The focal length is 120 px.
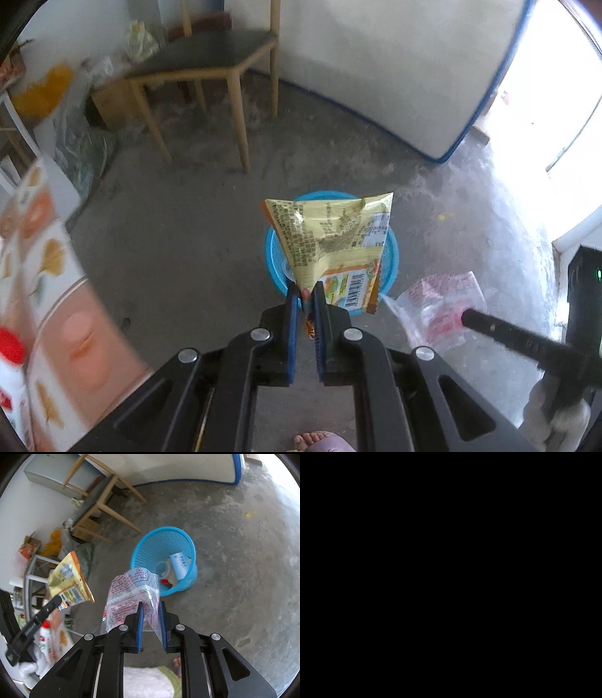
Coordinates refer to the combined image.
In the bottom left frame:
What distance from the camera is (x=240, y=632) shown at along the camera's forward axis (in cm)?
35.1

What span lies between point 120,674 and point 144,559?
434mm

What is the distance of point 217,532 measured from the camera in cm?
48.9

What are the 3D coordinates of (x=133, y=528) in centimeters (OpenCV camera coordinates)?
(-12.4, -31.4, 69.1)

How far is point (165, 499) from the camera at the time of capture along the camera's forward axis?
0.73 m

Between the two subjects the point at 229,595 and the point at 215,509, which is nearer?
the point at 229,595

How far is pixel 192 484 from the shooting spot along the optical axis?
0.62 meters

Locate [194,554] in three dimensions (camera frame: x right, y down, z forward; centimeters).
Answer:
(12.3, -6.7, 32.6)

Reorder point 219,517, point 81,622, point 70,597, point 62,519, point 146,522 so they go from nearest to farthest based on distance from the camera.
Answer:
1. point 70,597
2. point 219,517
3. point 146,522
4. point 81,622
5. point 62,519

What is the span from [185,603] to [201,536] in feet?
1.13

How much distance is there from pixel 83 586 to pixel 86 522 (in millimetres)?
1389

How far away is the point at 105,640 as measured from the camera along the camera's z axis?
2.43 inches

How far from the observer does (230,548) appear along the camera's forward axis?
44.3 cm

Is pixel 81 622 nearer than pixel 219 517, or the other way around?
pixel 219 517

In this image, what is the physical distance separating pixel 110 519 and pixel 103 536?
21.4cm

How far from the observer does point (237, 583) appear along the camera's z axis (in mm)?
404

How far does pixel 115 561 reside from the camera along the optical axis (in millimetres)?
861

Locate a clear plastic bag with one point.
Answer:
[129, 596]
